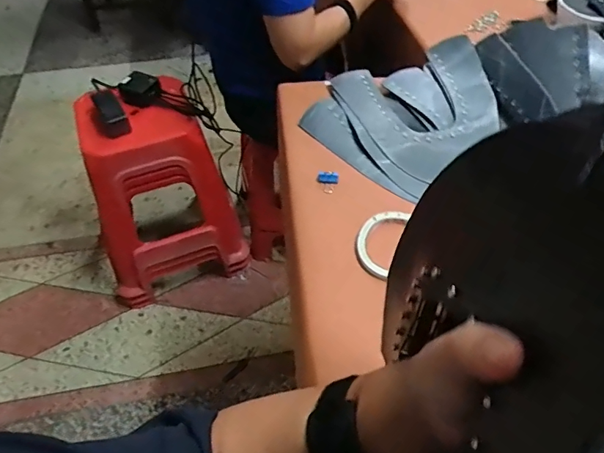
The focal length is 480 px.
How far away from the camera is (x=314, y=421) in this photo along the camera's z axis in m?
0.287

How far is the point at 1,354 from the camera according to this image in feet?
4.127

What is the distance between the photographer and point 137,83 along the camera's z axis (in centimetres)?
120.3

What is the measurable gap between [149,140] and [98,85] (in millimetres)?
259

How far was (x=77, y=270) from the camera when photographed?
1486mm

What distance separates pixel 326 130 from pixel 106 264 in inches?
41.96

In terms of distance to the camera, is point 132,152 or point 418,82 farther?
point 132,152

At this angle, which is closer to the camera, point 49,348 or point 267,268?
point 49,348

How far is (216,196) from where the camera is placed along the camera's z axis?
1.326 meters

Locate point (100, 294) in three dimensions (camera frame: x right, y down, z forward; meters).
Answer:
(-0.609, 0.205, 1.446)

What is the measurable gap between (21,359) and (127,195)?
0.532 m

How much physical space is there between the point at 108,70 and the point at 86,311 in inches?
58.14

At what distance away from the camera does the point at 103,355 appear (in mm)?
1325

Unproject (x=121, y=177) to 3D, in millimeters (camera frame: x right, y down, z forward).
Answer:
(-444, -120, 1173)

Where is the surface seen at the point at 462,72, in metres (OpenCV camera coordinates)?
(0.239, -0.228, 0.708)

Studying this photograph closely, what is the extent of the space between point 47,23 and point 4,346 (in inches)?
55.81

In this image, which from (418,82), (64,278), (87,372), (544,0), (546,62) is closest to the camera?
(546,62)

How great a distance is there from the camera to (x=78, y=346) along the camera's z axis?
52.13 inches

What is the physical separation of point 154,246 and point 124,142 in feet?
0.982

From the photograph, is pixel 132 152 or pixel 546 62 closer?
pixel 546 62

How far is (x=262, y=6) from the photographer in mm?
965

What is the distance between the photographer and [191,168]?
1232mm

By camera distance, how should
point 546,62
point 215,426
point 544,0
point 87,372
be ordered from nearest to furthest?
point 215,426 → point 546,62 → point 544,0 → point 87,372
